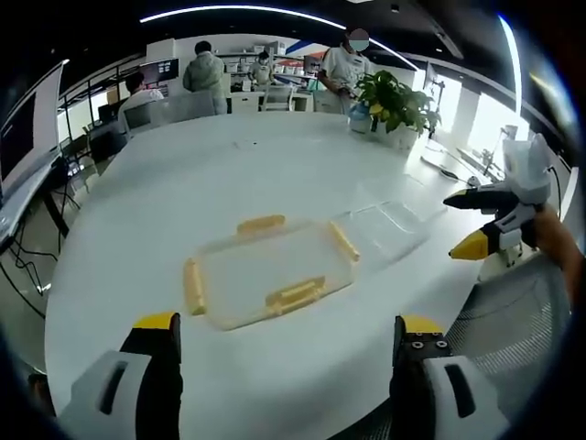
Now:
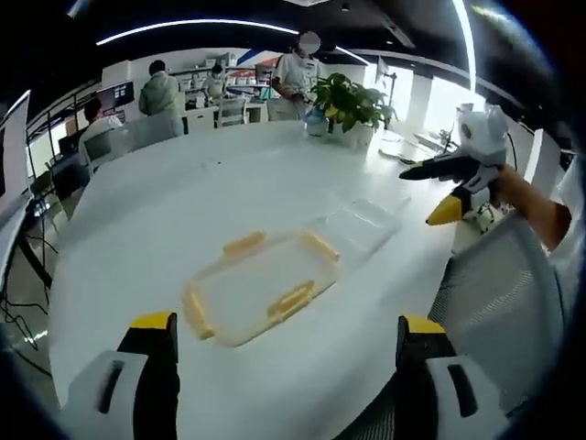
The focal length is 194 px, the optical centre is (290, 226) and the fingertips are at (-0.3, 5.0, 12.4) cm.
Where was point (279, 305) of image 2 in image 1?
[280, 296]
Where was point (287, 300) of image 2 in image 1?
[290, 293]
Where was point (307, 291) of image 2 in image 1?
[315, 288]
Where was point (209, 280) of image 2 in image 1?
[216, 255]
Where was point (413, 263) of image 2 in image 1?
[436, 280]
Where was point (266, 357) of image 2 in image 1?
[261, 349]
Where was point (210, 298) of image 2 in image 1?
[212, 274]
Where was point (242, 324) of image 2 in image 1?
[238, 308]
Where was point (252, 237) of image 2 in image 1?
[269, 219]
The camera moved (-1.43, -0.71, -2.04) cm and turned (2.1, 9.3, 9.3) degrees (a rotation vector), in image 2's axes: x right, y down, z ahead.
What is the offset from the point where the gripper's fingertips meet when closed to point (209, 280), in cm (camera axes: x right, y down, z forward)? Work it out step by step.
In image 1: (216, 255)
Lens distortion: too large to triangulate
Depth by eye ≈ 22.5 cm
Right of the camera ≈ -10.4 cm
Down from the camera ≈ 6.8 cm
Offset = (right, down, depth) − fingertips = (-10.4, 6.8, 22.5) − (-0.3, 5.0, 12.4) = (-10.1, 1.8, 10.1) cm
Between the fingers? no
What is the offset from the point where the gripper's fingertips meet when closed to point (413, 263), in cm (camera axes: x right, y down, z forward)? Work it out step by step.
In image 1: (436, 280)
Lens distortion: too large to triangulate
Depth by eye ≈ 26.8 cm
Right of the camera ≈ 20.1 cm
Down from the camera ≈ 6.1 cm
Offset = (right, down, depth) − fingertips = (20.1, 6.1, 26.8) − (-0.3, 5.0, 12.4) = (20.4, 1.1, 14.4) cm
Between the fingers? no
